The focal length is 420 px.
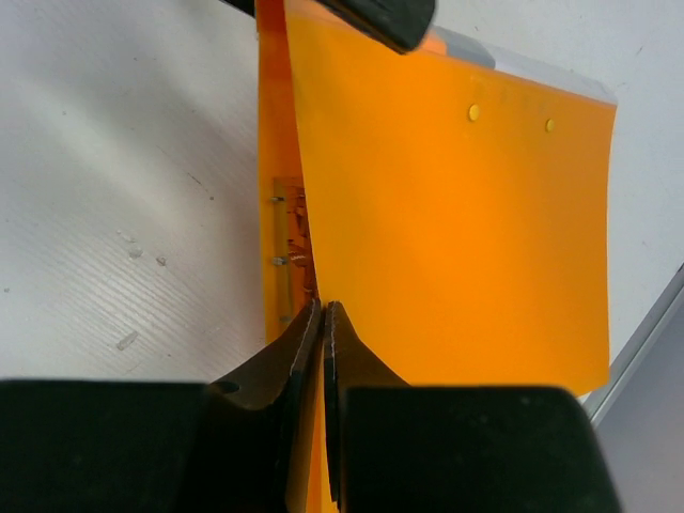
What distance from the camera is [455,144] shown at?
0.690 feet

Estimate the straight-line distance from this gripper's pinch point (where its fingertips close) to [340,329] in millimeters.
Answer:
40

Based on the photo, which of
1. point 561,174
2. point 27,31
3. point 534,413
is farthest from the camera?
point 561,174

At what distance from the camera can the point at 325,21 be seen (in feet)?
0.539

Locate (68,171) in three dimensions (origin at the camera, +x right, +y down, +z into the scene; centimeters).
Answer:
(-15.3, -5.1, 23.2)

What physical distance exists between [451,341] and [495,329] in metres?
0.039

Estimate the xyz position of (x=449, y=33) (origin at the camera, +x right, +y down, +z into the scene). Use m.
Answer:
(0.074, -0.159, 0.288)

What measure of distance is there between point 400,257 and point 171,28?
19.0 centimetres

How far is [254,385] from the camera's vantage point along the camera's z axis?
0.074 m

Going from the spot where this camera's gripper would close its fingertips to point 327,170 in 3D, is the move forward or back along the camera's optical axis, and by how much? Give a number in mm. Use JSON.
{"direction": "forward", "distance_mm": 22}

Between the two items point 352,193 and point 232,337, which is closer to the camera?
point 352,193

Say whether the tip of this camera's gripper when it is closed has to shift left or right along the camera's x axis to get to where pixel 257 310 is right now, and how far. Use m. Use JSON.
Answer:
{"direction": "left", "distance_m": 0.048}

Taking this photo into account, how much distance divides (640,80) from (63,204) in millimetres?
439

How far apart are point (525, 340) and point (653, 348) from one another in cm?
22.6

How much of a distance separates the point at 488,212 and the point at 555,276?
8.8cm

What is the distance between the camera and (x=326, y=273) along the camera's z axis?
17.3 centimetres

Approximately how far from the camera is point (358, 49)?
0.174 meters

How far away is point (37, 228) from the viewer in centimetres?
23.0

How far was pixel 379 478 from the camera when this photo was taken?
2.9cm

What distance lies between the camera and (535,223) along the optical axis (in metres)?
0.258

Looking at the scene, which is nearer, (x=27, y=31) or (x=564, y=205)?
(x=27, y=31)

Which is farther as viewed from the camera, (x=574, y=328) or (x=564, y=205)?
(x=574, y=328)

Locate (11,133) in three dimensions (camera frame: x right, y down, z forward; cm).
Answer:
(-17.9, -7.0, 22.3)

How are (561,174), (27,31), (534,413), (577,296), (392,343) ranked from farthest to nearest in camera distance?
(577,296)
(561,174)
(27,31)
(392,343)
(534,413)

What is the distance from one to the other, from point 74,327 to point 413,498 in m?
0.265

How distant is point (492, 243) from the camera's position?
0.235 m

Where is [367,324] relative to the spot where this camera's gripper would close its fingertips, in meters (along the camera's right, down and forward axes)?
(0.017, 0.011, 0.039)
